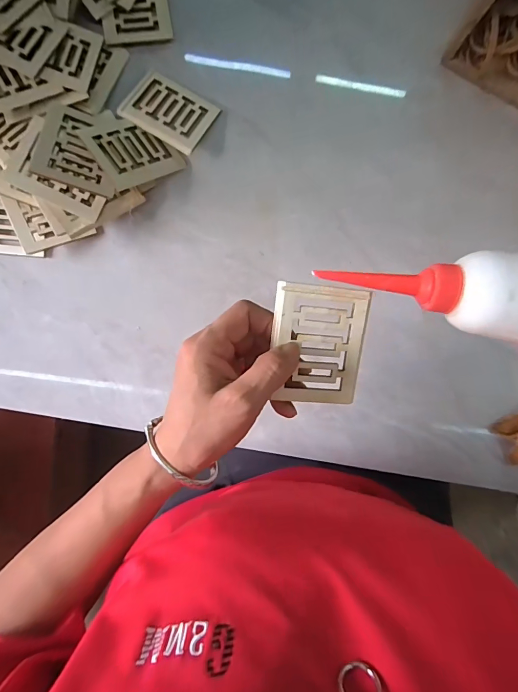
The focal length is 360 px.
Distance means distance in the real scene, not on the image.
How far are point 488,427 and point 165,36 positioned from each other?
531 mm

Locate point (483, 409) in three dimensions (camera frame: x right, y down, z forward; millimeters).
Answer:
(242, 69, 391)

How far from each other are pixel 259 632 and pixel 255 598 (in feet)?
0.050

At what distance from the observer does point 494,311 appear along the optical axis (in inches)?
8.11

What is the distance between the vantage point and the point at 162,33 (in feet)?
1.218

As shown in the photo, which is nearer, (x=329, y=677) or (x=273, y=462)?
(x=329, y=677)

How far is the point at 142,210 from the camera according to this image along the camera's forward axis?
37.3 centimetres

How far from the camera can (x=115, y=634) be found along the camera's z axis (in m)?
0.195

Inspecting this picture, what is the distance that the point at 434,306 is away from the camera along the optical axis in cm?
21.6

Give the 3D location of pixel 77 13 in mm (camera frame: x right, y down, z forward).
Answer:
(-177, -325, 355)

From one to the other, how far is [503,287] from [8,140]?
1.397ft

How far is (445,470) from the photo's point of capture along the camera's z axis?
39.5 centimetres

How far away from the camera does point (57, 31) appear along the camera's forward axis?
0.338 meters

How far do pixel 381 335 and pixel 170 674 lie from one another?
0.321m

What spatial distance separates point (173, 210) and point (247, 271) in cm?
9.9

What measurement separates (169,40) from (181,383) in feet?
1.214

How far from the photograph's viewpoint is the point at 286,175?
38.3cm

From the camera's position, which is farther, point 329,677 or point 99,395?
point 99,395

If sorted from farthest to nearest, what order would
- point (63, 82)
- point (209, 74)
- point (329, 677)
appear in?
point (209, 74)
point (63, 82)
point (329, 677)

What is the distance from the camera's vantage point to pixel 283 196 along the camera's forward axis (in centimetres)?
38.4

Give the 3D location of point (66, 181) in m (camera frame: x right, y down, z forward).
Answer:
(-0.175, -0.149, 0.329)

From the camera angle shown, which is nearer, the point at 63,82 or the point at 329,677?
the point at 329,677

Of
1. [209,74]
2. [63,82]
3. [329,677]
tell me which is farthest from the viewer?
[209,74]
